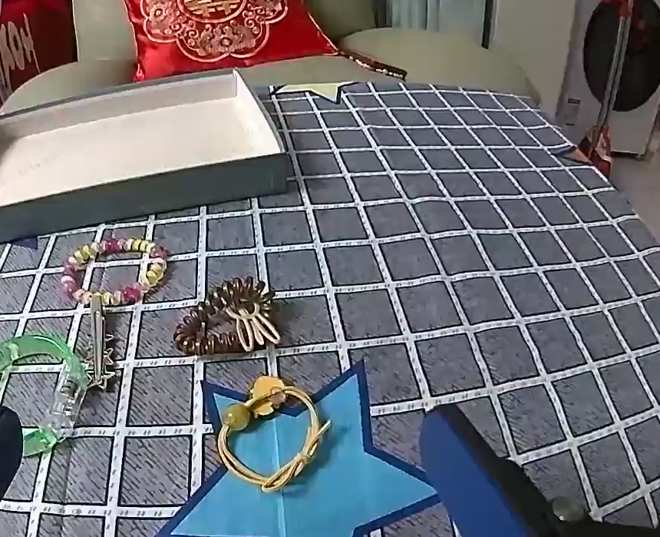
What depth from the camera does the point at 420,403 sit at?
23.7cm

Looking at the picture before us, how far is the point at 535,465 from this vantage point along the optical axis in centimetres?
21.2

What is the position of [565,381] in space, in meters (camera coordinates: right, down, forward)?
(0.144, 0.064, 0.251)

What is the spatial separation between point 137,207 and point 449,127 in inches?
12.85

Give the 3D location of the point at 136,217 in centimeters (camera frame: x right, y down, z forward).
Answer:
(-14.5, -4.0, 33.4)

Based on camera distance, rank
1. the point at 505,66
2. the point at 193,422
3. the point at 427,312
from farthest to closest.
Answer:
the point at 505,66 > the point at 427,312 > the point at 193,422

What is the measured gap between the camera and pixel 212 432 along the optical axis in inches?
8.44

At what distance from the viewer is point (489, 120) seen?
49.6 centimetres

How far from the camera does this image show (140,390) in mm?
227

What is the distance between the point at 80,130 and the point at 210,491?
0.411 m

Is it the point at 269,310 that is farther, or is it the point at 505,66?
the point at 505,66

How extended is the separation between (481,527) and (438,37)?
1030 mm

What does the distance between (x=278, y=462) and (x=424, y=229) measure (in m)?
0.202

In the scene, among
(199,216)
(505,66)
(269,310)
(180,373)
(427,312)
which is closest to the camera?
(180,373)

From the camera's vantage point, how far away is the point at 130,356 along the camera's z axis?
9.54 inches

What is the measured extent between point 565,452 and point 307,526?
14.2 cm

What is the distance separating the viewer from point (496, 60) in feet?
2.717

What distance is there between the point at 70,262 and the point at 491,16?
3.602 ft

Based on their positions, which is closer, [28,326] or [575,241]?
[28,326]

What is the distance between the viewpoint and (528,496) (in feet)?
0.241

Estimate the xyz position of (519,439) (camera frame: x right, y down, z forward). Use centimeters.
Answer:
(10.3, 8.6, 22.3)

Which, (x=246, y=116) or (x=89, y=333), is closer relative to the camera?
(x=89, y=333)

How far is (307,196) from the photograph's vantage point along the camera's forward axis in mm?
365
